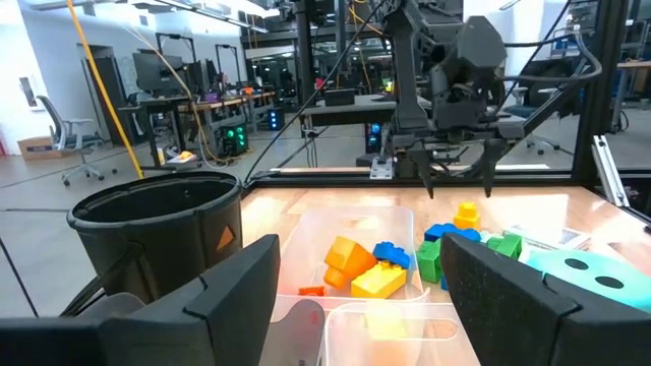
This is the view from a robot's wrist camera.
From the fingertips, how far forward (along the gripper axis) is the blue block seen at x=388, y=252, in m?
0.252 m along the approach axis.

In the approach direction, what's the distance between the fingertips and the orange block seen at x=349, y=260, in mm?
Around 242 mm to go.

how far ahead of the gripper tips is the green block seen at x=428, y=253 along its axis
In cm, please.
About 27.9 cm, forward only.

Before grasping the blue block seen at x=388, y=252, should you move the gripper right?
Yes

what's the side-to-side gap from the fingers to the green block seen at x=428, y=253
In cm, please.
Just about 12.0 cm right.

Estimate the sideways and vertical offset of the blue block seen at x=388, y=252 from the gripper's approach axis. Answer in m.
Shift 0.061 m right and 0.156 m down.

